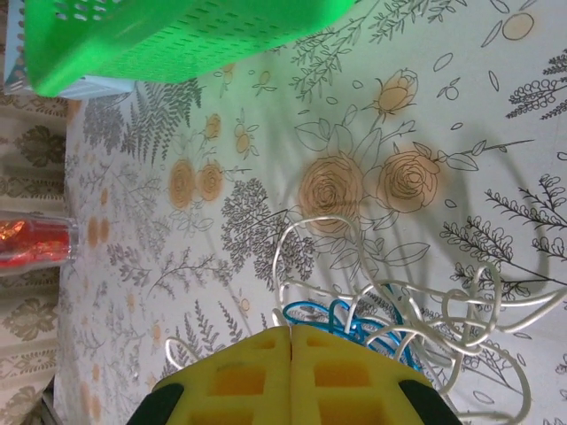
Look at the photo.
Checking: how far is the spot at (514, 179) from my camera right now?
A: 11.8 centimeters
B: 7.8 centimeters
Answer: A: 11.8 centimeters
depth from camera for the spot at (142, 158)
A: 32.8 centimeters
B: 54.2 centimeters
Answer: A: 32.8 centimeters
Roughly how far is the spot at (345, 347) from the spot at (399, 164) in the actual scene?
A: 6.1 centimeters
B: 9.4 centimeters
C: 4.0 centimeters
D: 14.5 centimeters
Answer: B: 9.4 centimeters
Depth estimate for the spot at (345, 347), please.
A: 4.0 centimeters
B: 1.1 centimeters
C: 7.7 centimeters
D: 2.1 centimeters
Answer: C: 7.7 centimeters
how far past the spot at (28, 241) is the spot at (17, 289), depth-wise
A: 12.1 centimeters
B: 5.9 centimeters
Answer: A: 12.1 centimeters
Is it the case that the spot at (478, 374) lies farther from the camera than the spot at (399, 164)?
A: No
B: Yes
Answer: A: No
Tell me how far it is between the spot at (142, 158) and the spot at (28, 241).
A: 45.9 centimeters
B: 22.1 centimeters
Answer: B: 22.1 centimeters
